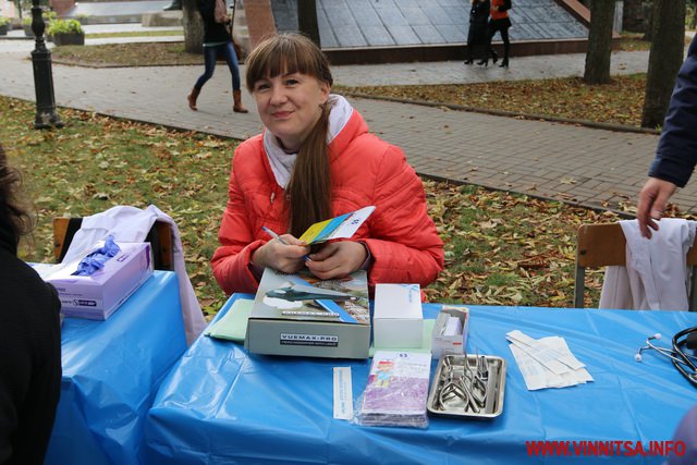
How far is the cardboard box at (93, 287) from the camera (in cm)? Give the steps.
Edge pixels: (60, 306), (152, 258)
Real size ~ 29.7 cm
Size in the image = sqrt((152 - 60)**2 + (306 - 258)**2) = 104 px
Focal length ~ 720 px
Depth = focal length * real size / size in the image = 720 * 29.7 / 104 = 205.6 cm
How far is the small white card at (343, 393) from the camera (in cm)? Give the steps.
Edge pixels: (343, 366), (343, 420)
Real size ~ 12.9 cm
Size in the image = 420 - 366 = 54 px
Depth = focal length * real size / size in the image = 720 * 12.9 / 54 = 172.0 cm
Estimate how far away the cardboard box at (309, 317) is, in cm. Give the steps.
Edge pixels: (247, 320), (370, 320)
Real size ~ 31.9 cm
Size in the image = 370 - 247 = 123 px
Depth = focal length * real size / size in the image = 720 * 31.9 / 123 = 186.7 cm
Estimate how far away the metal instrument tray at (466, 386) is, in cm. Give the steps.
Edge pixels: (430, 386), (505, 386)
Real size ~ 18.0 cm
Size in the image = 505 - 430 = 75 px
Depth = focal length * real size / size in the image = 720 * 18.0 / 75 = 172.8 cm
